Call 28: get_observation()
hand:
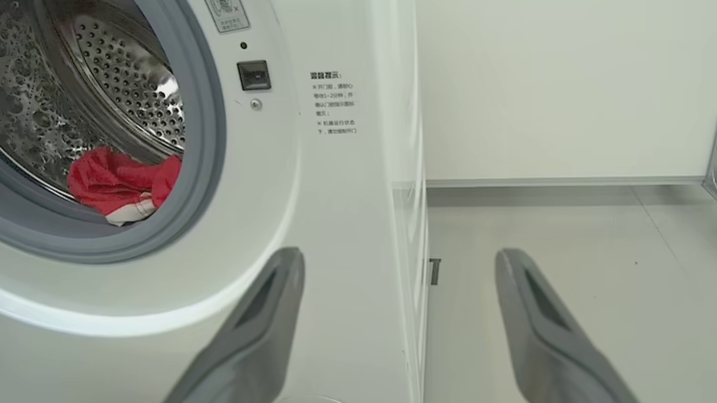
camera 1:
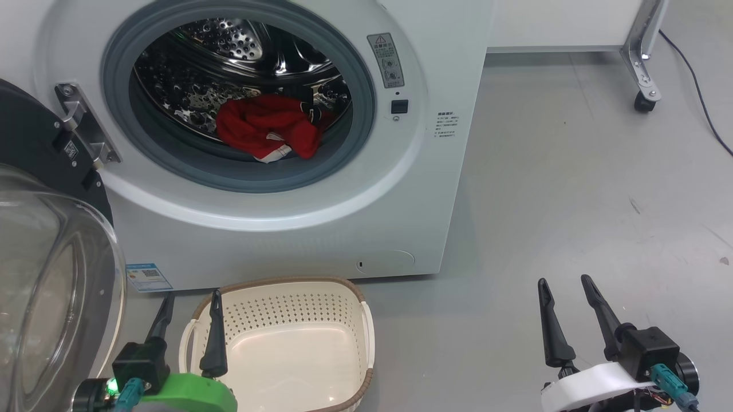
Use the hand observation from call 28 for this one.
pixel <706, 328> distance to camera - 669 mm.
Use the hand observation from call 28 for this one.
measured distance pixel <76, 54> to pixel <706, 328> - 972 mm.
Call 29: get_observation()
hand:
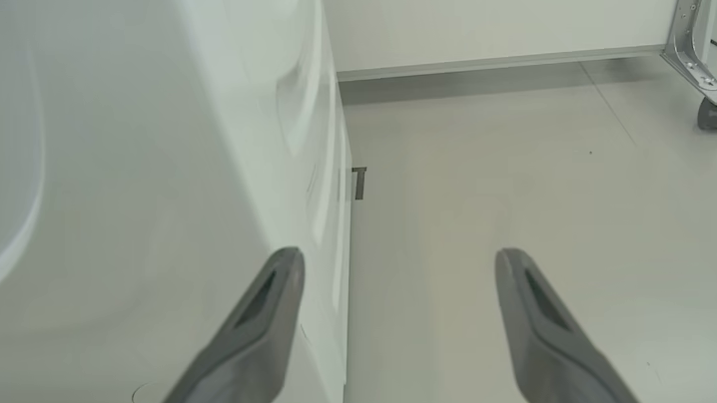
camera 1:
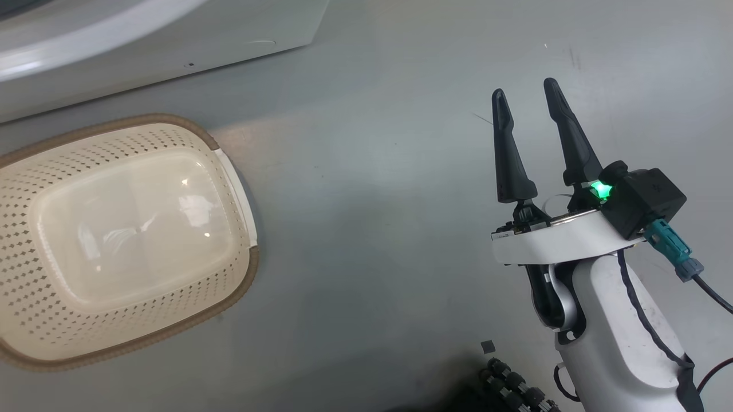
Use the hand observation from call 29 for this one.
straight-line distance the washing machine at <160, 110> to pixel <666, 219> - 603 mm.
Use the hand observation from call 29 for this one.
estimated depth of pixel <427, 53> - 815 mm.
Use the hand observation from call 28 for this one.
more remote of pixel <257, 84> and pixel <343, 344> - Pixel <343, 344>.
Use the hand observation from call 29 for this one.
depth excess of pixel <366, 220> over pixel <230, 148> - 424 mm.
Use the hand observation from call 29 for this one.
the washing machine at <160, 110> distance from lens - 213 mm.
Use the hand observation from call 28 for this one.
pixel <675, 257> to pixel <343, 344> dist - 675 mm.
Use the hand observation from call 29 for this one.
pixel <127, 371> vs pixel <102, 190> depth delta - 106 mm.
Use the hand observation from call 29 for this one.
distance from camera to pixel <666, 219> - 590 mm.
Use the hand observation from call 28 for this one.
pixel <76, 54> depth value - 703 mm.
